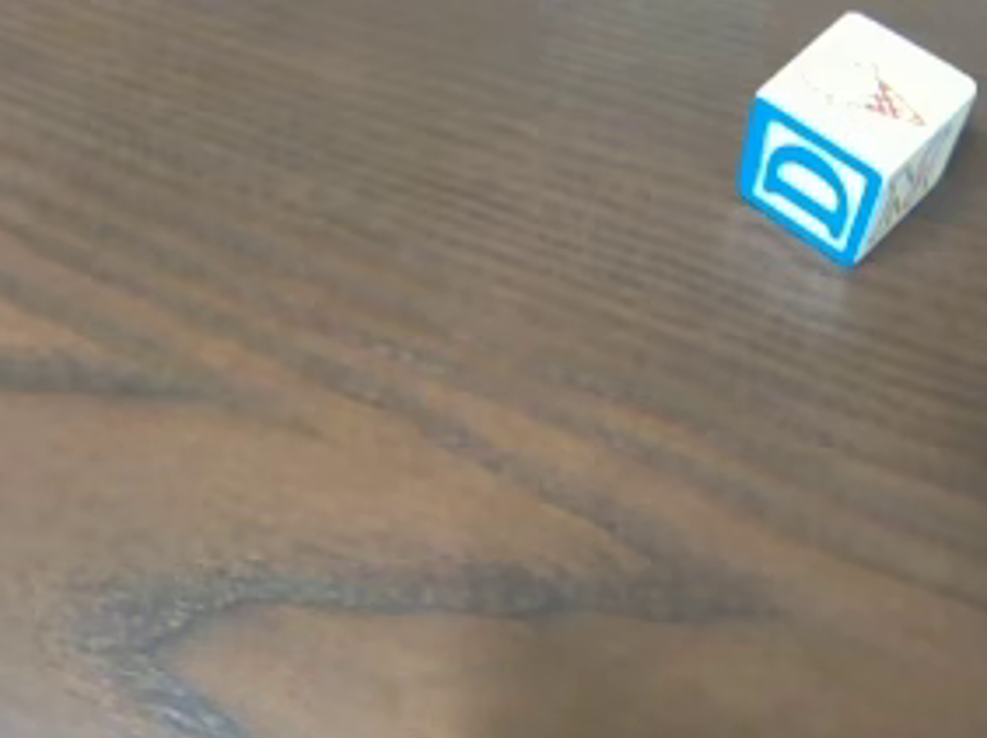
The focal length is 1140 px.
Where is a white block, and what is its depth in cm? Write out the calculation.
Pixel: (862, 110)
Opposite edges: (790, 228), (907, 41)
Apparent size = √((907 − 790)² + (228 − 41)²) = 221 px
True size ≈ 4.1 cm
Depth = focal length × true size / apparent size = 1140 × 4.1 / 221 = 21.1 cm
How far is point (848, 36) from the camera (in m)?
0.216
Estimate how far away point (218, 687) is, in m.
0.190
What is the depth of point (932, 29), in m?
0.255
